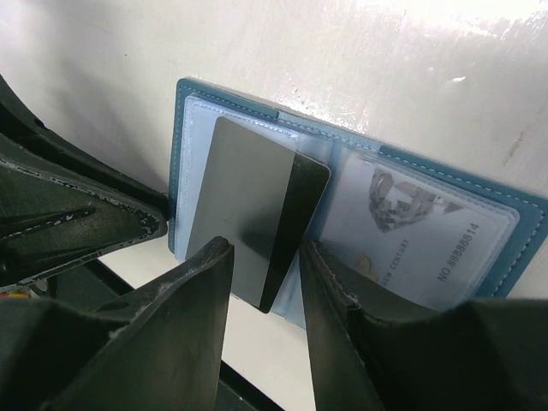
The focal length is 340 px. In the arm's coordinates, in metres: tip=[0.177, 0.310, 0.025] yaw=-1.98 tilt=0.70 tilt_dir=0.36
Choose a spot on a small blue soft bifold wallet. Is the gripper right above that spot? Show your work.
Small blue soft bifold wallet: at (442, 235)
Where the gripper would land: (273, 239)
Offset right in the image ~ 0.067 m
Offset up in the image ~ 0.018 m
Image right, in the arm's axes = (cos(yaw), sin(yaw)) = (cos(-1.98), sin(-1.98)) = (-0.398, -0.917)
Image up, in the arm's axes = (-sin(yaw), cos(yaw)) = (0.917, -0.398)
Move = offset right * image right + offset up * image up = 0.067 * (-0.398, -0.917) + 0.018 * (0.917, -0.398) = (-0.010, -0.069) m
New position = tip + move = (0.177, 0.310) + (-0.010, -0.069) = (0.167, 0.241) m
Length of the move = sqrt((-0.010)**2 + (-0.069)**2) = 0.070 m
Lined up (within 0.02 m)? 0.070 >= 0.02, so no
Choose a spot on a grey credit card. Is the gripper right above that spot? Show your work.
Grey credit card: at (261, 192)
Where the gripper would land: (273, 239)
Offset right in the image ~ -0.007 m
Offset up in the image ~ 0.021 m
Image right, in the arm's axes = (cos(yaw), sin(yaw)) = (cos(-1.98), sin(-1.98)) = (-0.398, -0.917)
Image up, in the arm's axes = (-sin(yaw), cos(yaw)) = (0.917, -0.398)
Move = offset right * image right + offset up * image up = -0.007 * (-0.398, -0.917) + 0.021 * (0.917, -0.398) = (0.022, -0.002) m
New position = tip + move = (0.177, 0.310) + (0.022, -0.002) = (0.199, 0.308) m
Length of the move = sqrt(0.022**2 + (-0.002)**2) = 0.022 m
Lined up (within 0.02 m)? 0.022 >= 0.02, so no
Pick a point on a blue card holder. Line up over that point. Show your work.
Blue card holder: at (305, 132)
Where the gripper would land: (273, 239)
Offset right in the image ~ 0.011 m
Offset up in the image ~ 0.048 m
Image right, in the arm's axes = (cos(yaw), sin(yaw)) = (cos(-1.98), sin(-1.98)) = (-0.398, -0.917)
Image up, in the arm's axes = (-sin(yaw), cos(yaw)) = (0.917, -0.398)
Move = offset right * image right + offset up * image up = 0.011 * (-0.398, -0.917) + 0.048 * (0.917, -0.398) = (0.040, -0.029) m
New position = tip + move = (0.177, 0.310) + (0.040, -0.029) = (0.217, 0.281) m
Length of the move = sqrt(0.040**2 + (-0.029)**2) = 0.049 m
Lined up already (within 0.02 m)? 0.049 >= 0.02, so no
